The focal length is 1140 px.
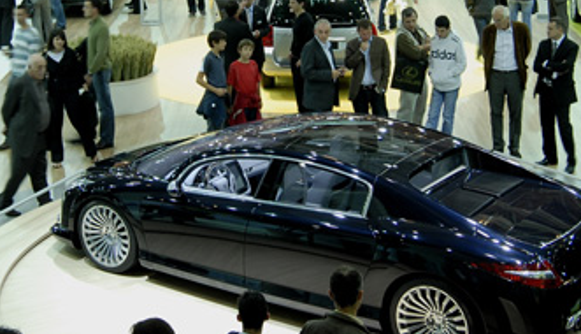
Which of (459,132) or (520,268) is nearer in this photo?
(520,268)

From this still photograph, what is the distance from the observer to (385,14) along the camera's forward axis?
16601 millimetres

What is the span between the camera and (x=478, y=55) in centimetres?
1350

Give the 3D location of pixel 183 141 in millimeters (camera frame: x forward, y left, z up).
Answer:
(8656, 817, 194)

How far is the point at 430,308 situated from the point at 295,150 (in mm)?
1402

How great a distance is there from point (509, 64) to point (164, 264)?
15.0 feet

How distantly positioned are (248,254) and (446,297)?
4.50 ft

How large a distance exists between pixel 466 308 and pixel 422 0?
1287 cm

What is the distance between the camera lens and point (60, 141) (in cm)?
1079

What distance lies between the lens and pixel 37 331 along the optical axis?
24.4 ft

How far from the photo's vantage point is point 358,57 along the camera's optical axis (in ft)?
35.0

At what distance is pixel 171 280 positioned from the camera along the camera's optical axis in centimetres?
819

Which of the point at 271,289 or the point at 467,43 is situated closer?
the point at 271,289

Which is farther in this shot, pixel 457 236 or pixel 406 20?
pixel 406 20

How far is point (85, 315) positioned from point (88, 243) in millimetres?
850

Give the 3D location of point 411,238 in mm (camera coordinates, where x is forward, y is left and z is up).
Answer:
(6866, -724, -424)

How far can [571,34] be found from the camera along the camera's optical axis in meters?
16.8

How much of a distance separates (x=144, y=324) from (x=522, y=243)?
9.31ft

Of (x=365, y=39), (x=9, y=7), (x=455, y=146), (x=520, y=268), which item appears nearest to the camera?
(x=520, y=268)

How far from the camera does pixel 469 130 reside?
1214 centimetres

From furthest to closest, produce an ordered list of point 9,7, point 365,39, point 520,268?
1. point 9,7
2. point 365,39
3. point 520,268

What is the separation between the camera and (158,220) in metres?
7.87

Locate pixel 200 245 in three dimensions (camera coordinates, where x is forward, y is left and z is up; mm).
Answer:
(7685, 604, -525)
